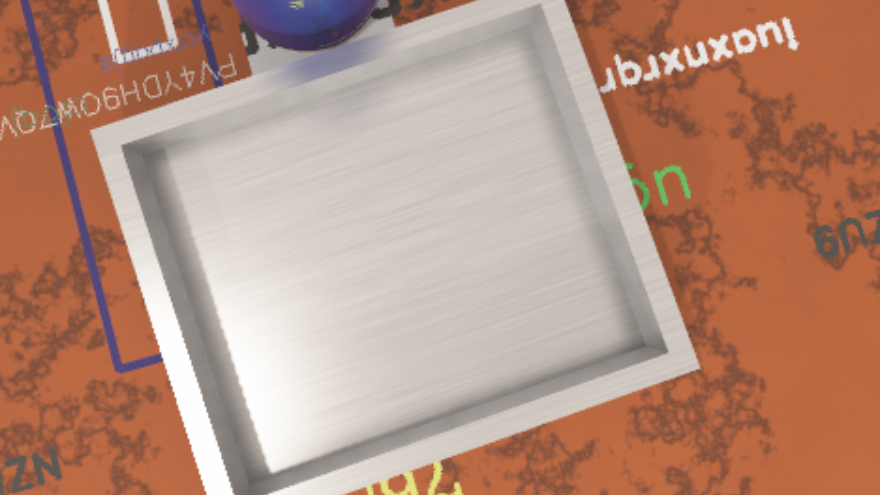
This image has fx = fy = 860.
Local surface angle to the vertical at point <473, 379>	90 deg
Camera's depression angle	86 deg
